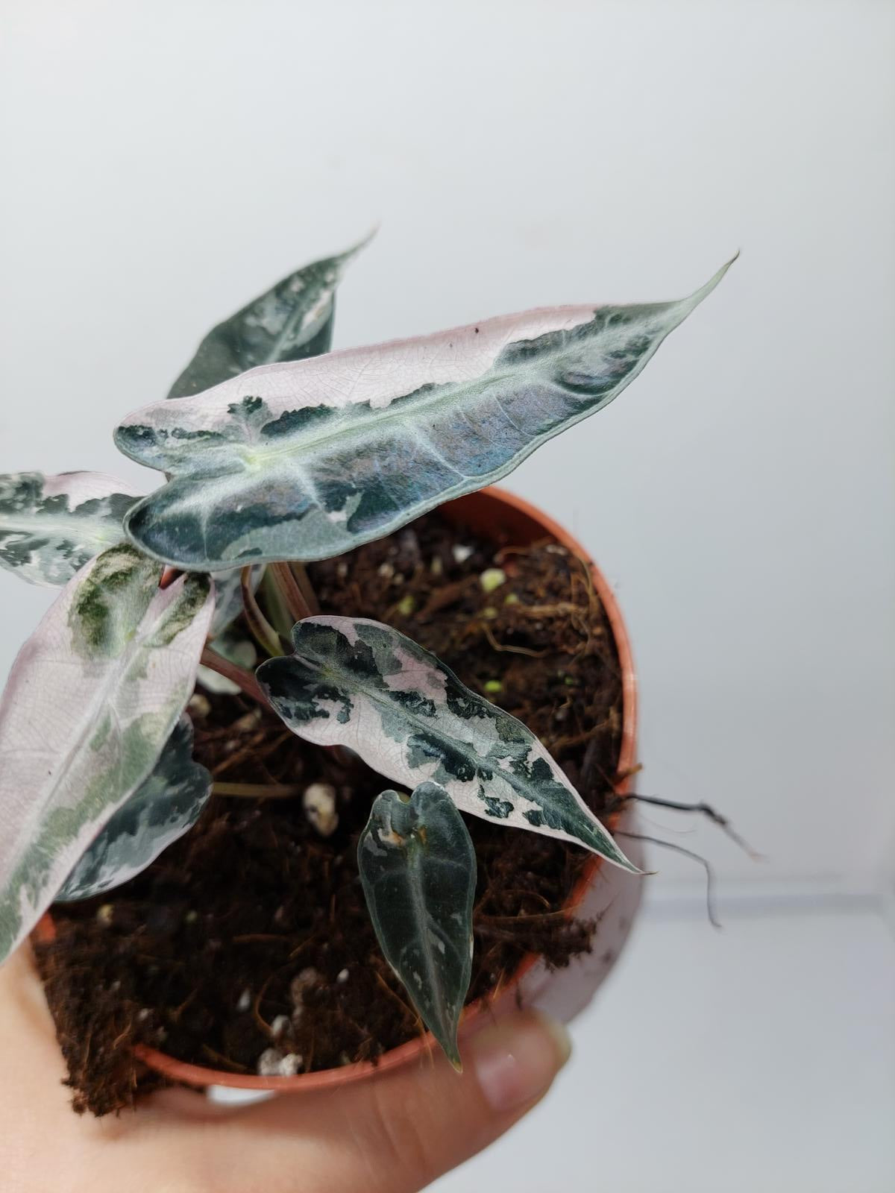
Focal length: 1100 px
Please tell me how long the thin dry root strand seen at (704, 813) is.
0.030 meters
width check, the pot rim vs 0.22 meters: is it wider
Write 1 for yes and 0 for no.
0
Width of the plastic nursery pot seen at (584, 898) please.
0.117 meters
